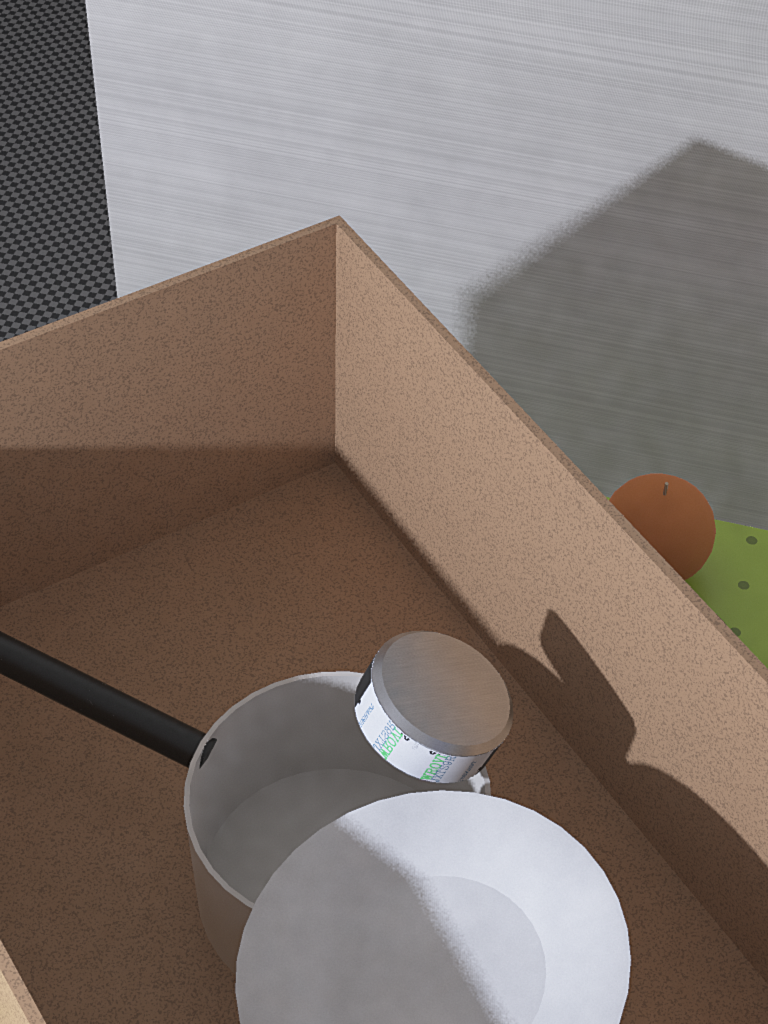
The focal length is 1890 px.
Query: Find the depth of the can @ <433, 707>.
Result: about 102.7 cm
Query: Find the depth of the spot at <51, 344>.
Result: about 112.1 cm
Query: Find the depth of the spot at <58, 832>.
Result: about 113.5 cm
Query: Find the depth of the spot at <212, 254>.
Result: about 169.8 cm
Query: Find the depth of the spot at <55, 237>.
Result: about 298.3 cm
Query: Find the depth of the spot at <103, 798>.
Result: about 115.2 cm
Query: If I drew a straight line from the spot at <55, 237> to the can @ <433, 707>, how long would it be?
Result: about 210.2 cm
